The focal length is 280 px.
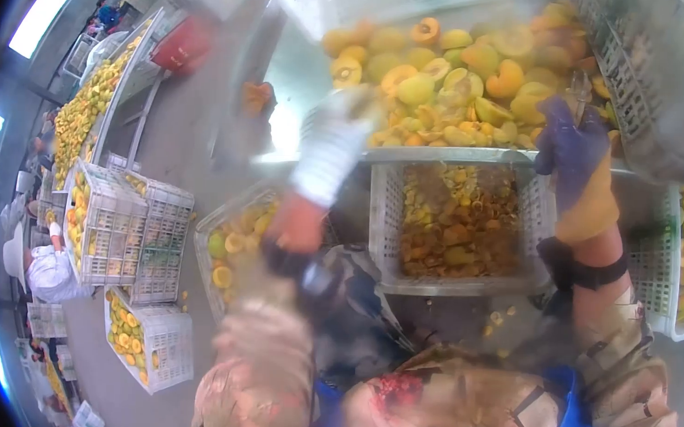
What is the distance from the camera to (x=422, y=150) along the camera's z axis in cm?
35.6

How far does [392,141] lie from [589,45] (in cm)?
40.8

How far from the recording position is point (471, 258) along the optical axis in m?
0.69

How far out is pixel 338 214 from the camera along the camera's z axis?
85.7 cm

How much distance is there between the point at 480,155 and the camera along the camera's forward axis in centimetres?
33.1

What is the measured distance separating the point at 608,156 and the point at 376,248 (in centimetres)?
42.4

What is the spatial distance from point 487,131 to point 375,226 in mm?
287

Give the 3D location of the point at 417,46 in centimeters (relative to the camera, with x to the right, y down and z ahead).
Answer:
(12.0, -29.7, 42.6)

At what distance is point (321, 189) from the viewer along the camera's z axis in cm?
27.7

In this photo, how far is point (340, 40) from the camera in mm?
483

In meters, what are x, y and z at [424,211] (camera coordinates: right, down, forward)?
(0.221, -0.005, 0.742)

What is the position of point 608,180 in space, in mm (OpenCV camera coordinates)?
(251, -33, 181)

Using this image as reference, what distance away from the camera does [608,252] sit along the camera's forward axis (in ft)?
0.61

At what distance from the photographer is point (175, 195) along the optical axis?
107.1cm

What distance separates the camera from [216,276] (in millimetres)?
724
